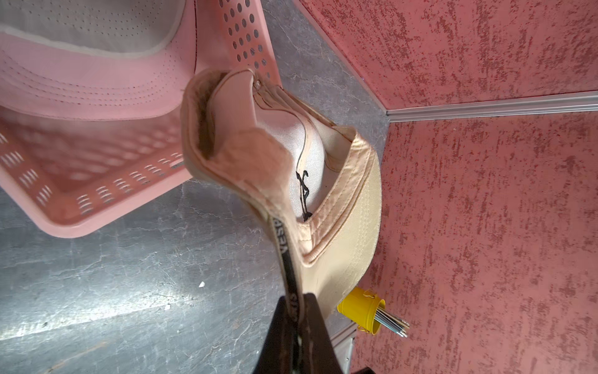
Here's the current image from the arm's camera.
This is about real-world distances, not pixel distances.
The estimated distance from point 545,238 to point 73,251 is ninety-one centimetres.
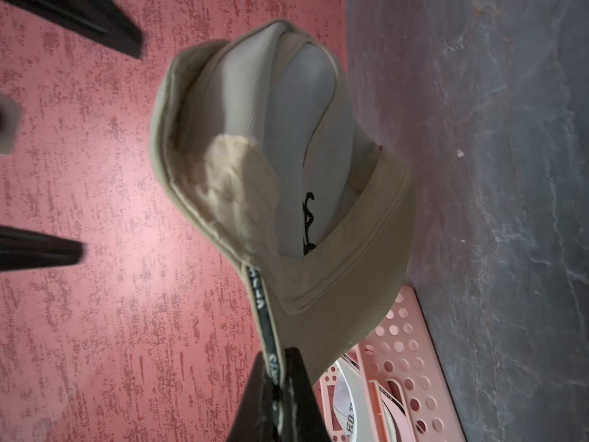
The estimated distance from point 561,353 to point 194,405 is sixty-three centimetres.
